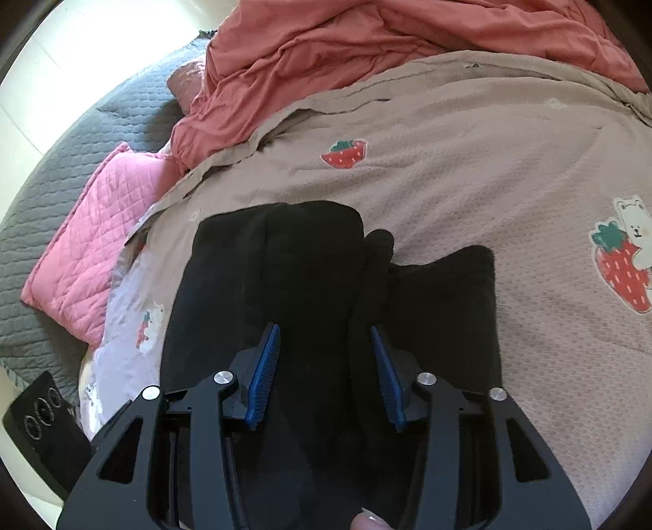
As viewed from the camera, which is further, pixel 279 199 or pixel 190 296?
pixel 279 199

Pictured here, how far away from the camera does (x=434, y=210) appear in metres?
0.17

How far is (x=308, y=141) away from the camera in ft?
1.05

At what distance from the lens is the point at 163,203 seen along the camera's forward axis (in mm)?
473

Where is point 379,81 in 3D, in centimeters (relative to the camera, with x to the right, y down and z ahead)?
(8.1, -27.5, 28.6)

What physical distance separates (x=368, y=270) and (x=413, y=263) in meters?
0.04

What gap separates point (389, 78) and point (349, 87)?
69 mm

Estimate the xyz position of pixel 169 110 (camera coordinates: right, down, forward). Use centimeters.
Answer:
(-72.7, -74.3, 83.2)

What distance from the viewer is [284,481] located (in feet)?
0.28

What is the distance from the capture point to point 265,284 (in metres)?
0.13

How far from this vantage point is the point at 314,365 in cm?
11.7

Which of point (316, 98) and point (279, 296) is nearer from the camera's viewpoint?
point (279, 296)

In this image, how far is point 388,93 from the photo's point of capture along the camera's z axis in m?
0.28

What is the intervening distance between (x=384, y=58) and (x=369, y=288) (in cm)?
41.6

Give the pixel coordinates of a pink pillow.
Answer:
(90, 245)

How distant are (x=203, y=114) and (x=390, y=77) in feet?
1.37

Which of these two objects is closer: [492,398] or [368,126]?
[492,398]

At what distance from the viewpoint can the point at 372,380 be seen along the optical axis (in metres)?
0.11

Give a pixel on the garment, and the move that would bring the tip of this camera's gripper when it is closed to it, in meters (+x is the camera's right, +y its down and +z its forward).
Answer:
(285,285), offset (-0.021, -0.027, 0.002)
